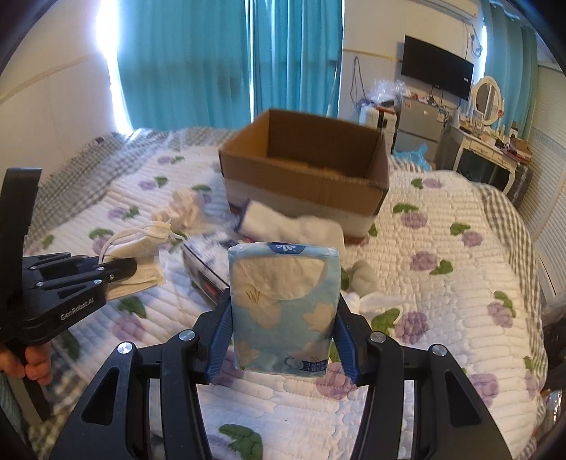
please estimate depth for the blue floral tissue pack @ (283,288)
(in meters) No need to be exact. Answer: 0.09 meters or so.
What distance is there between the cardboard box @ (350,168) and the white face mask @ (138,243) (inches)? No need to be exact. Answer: They're about 15 inches apart.
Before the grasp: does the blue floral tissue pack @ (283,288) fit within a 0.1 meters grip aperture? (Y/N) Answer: Y.
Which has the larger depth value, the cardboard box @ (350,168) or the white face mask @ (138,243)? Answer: The cardboard box.
